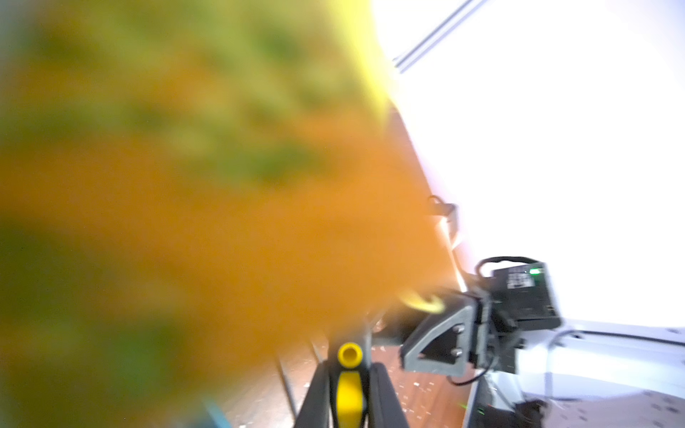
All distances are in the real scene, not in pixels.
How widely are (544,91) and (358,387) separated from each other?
69.1cm

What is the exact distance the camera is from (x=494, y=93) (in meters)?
0.562

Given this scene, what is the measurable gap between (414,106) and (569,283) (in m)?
0.555

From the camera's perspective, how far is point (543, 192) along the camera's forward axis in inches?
21.61

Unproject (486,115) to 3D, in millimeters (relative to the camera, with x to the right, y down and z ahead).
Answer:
(346, -261, 579)

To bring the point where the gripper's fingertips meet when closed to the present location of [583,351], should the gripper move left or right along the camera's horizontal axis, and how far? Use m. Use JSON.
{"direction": "right", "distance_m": 0.267}

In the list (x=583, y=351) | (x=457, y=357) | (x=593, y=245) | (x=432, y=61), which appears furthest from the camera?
(x=432, y=61)

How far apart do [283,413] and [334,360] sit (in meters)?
0.216

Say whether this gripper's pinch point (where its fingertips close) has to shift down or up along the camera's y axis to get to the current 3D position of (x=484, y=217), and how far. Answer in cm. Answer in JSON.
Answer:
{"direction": "up", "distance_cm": 8.3}

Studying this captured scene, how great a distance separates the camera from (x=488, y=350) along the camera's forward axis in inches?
9.54

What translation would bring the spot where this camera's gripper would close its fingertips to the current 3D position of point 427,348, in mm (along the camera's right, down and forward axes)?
(71, 41, 106)

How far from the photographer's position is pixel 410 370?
0.624 ft

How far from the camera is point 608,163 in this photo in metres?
0.481

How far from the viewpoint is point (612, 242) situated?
0.501 meters

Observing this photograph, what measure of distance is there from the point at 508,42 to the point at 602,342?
57.4 cm

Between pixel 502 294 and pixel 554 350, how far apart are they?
3.40 inches

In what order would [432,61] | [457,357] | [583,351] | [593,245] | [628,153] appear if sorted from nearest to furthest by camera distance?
[457,357], [583,351], [628,153], [593,245], [432,61]

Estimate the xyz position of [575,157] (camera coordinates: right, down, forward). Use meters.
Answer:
(0.490, -0.147, 0.507)

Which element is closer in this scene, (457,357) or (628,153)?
(457,357)

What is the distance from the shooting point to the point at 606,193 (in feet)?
1.611

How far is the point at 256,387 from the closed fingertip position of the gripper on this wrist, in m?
0.181

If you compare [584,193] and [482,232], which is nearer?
[584,193]

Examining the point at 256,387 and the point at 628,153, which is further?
the point at 628,153

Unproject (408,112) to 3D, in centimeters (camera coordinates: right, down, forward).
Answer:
(18.5, -31.3, 67.7)

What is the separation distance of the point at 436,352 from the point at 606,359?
210 mm

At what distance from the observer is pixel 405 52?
627 millimetres

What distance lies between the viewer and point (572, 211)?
0.528 m
